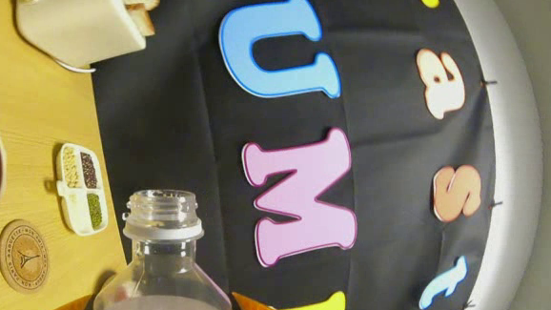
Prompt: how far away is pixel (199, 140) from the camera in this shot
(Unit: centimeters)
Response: 70.9cm.

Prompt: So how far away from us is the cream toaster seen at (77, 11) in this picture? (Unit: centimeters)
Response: 30.3cm.

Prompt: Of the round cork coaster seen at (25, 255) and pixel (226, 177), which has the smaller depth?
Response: The round cork coaster seen at (25, 255).

